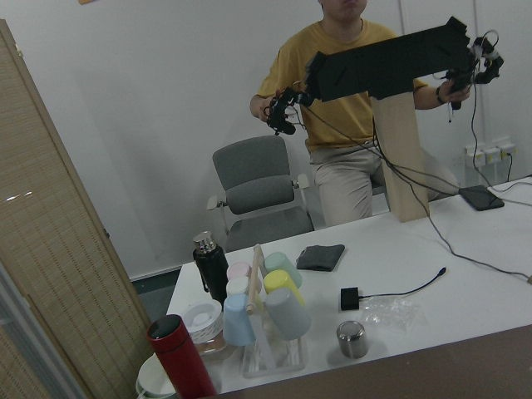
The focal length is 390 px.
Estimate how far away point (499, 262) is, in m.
0.911
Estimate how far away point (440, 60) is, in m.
1.030
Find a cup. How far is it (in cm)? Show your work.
Pixel: (291, 316)
Opposite edges: (274, 290), (301, 336)
Apparent size = sqrt((301 - 274)^2 + (336 - 290)^2) = 53 px
Actual size: about 10.5 cm
Distance from the camera = focal length * actual size / apparent size = 390 * 10.5 / 53 = 77.3 cm
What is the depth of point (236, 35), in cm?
221.3
